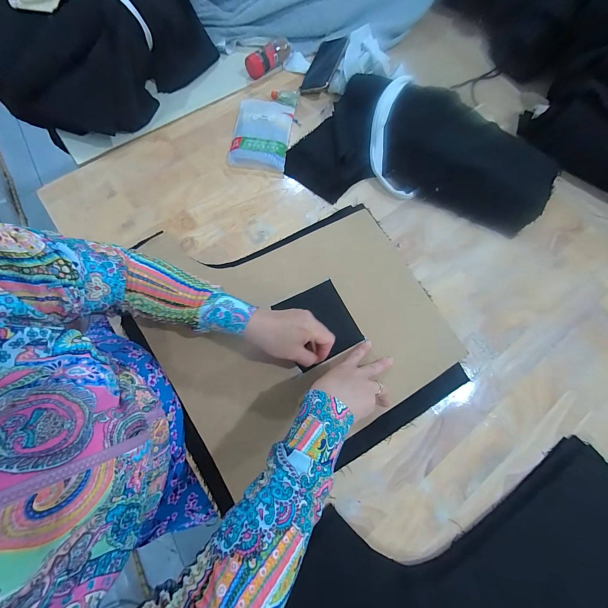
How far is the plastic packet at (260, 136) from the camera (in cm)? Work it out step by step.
Endpoints: (269, 100), (256, 168)
Physical size ~ 14.3 cm
Apparent size = sqrt((269 - 256)**2 + (168 - 100)**2) = 69 px
Focal length ~ 260 px
Distance = focal length * physical size / apparent size = 260 * 14.3 / 69 = 53.9 cm
